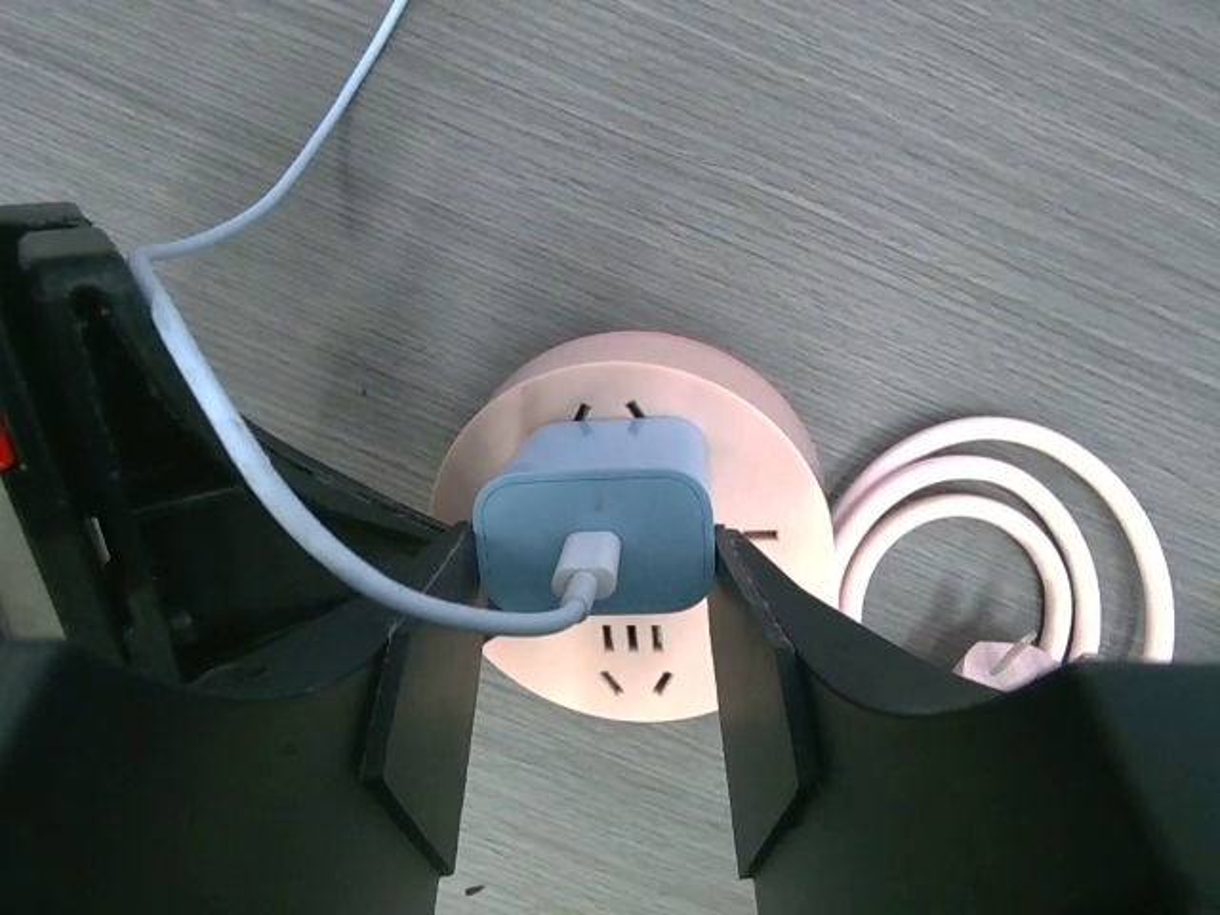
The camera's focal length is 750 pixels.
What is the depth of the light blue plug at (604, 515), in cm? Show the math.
Actual size ≈ 4.1 cm
Opposite edges: (475, 515), (711, 515)
Size in the image = 711 - 475 = 236 px
Distance = focal length · actual size / size in the image = 750 · 4.1 / 236 = 13.0 cm
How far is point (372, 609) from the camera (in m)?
0.098
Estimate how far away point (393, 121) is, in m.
0.220
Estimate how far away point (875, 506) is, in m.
0.223
